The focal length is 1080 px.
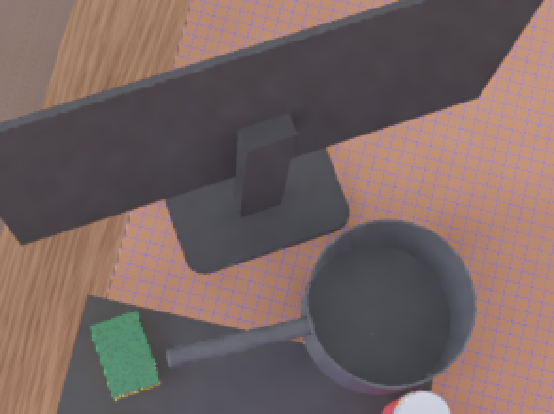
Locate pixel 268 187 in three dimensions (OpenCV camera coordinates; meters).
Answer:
(-0.010, -0.023, 1.275)

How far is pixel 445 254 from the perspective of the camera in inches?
50.89

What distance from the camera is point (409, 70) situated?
113.4 centimetres

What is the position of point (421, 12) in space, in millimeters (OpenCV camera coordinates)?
(130, -176, 987)

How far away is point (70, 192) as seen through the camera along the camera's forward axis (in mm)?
1125

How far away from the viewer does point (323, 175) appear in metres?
1.391

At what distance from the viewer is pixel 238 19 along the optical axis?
4.763 feet

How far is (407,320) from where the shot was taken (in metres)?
1.353

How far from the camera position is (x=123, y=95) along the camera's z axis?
0.927 m

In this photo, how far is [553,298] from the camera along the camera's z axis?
137.7 centimetres

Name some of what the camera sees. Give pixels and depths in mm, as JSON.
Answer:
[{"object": "monitor", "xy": [253, 123], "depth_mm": 1119}, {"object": "sponge", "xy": [125, 354], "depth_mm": 1298}]
